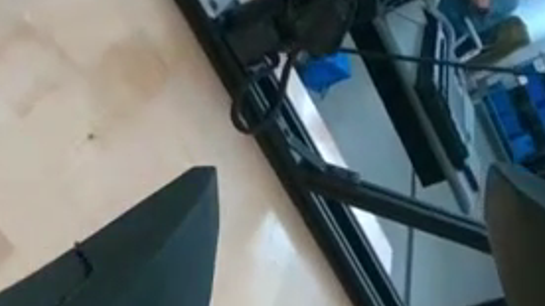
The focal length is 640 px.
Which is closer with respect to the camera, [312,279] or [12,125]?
[12,125]

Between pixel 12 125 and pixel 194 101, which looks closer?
pixel 12 125

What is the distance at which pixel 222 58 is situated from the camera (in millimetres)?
562

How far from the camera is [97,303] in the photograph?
0.064m

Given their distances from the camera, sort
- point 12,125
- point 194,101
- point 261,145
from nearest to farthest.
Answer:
point 12,125 → point 194,101 → point 261,145

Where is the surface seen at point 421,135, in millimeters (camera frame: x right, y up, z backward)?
(237, 29, -1011)

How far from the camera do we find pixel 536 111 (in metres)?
4.578

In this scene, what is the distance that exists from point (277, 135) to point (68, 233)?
271mm

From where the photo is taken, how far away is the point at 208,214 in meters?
0.097

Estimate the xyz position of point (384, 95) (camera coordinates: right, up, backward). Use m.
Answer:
(0.181, 0.094, -1.028)

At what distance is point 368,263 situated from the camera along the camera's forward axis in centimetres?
67.6

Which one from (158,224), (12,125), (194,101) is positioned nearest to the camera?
(158,224)

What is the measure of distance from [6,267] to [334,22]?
32.4 cm

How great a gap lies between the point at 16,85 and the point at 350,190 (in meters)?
0.336

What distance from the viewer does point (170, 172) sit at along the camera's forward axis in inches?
17.75

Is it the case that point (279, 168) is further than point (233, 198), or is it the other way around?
point (279, 168)

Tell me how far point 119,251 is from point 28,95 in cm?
30.6

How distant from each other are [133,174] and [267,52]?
7.77 inches

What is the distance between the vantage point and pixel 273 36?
21.80 inches

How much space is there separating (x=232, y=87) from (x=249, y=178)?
8.4 cm

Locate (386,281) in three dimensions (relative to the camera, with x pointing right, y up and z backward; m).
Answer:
(0.122, -0.135, -0.696)

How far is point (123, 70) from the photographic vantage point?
1.452 ft

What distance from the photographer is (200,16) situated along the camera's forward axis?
0.547 m
